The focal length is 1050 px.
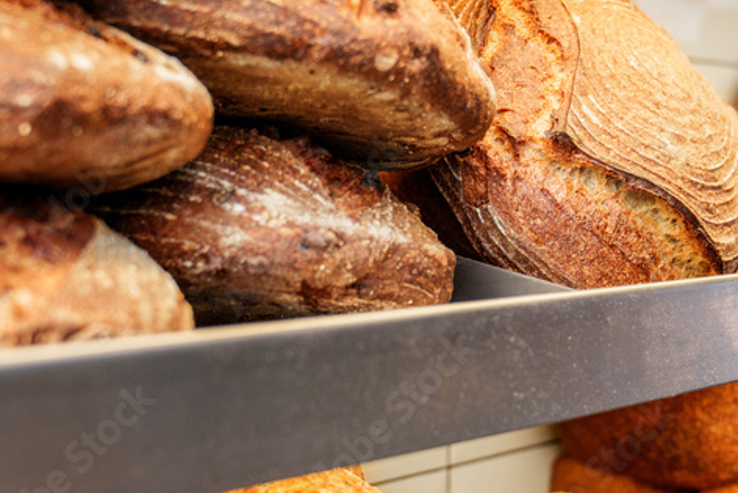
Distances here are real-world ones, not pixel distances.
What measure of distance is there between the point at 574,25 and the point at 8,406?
2.20 feet

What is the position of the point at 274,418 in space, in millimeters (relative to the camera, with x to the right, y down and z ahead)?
(-49, 90, 564)

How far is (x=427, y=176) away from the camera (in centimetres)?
98

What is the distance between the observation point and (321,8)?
2.13 feet

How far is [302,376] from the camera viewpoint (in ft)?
1.87

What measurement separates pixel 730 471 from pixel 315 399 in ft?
3.14

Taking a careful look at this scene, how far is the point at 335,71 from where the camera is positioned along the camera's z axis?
2.18ft

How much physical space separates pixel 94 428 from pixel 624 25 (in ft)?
2.32

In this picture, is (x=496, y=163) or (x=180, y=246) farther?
(x=496, y=163)

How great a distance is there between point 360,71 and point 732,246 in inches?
19.5

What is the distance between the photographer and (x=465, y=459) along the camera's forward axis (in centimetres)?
149

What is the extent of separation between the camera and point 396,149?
0.78 metres

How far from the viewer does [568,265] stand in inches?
36.8

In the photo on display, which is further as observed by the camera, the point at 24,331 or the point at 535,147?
the point at 535,147

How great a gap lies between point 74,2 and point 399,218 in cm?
26

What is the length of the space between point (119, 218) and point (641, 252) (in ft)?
1.61

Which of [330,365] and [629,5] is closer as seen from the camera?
[330,365]

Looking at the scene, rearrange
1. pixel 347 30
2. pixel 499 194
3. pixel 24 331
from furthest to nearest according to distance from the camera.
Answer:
pixel 499 194, pixel 347 30, pixel 24 331

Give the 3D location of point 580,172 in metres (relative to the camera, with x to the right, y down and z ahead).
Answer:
(0.19, -0.07, 0.94)

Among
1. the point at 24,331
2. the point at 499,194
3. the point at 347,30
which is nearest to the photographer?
the point at 24,331

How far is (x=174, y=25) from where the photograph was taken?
64cm

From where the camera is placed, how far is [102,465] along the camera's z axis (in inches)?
20.2

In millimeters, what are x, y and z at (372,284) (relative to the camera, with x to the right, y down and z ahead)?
(3, 26, 738)
